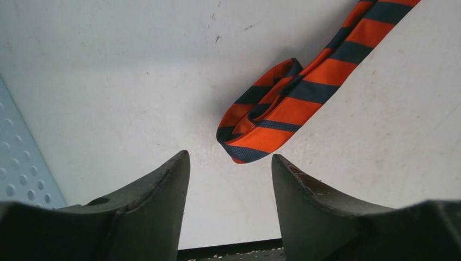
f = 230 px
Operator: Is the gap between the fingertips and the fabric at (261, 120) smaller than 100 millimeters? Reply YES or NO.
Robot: YES
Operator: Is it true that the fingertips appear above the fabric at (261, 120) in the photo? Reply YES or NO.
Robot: NO
